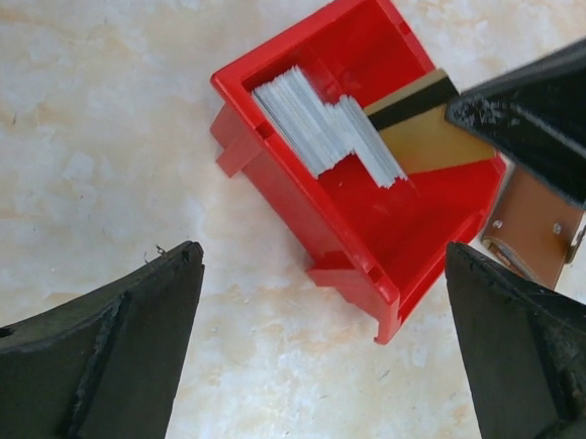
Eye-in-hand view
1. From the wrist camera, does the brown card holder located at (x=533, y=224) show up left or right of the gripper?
Right
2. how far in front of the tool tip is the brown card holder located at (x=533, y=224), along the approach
13.3 centimeters
